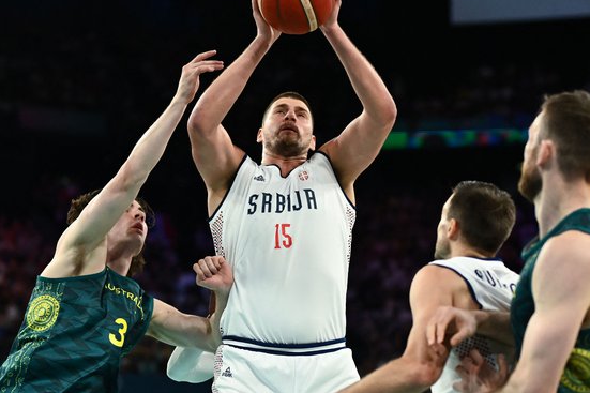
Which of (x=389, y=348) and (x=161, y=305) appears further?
(x=389, y=348)

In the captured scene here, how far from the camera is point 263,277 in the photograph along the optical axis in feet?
17.4

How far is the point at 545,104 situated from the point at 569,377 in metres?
1.01

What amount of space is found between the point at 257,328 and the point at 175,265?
14.6 metres

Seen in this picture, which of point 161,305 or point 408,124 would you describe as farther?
point 408,124

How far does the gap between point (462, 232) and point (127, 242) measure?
2.26 meters

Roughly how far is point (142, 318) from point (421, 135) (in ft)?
52.7

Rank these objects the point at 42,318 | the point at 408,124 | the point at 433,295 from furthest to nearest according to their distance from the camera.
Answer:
1. the point at 408,124
2. the point at 42,318
3. the point at 433,295

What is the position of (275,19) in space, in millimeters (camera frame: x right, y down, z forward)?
(-112, -1029, 5390)

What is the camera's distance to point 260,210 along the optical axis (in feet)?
17.8

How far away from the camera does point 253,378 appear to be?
203 inches

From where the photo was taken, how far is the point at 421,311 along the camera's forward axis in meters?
3.69

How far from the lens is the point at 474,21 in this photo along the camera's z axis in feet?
67.7

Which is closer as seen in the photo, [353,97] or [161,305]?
[161,305]

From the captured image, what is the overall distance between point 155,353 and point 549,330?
12.4 m

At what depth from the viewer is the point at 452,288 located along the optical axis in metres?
3.82

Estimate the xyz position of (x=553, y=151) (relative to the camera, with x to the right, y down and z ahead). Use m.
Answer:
(0.94, -0.16, 3.38)

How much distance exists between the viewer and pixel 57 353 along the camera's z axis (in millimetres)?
5004

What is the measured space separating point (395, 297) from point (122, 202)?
44.4ft

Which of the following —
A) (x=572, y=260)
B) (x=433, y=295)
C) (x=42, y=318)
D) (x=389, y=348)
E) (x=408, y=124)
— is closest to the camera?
(x=572, y=260)

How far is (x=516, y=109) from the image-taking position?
20.4m

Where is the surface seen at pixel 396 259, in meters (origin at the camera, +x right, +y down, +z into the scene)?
(2.14, 1.33, 19.55)

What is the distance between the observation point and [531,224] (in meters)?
20.0
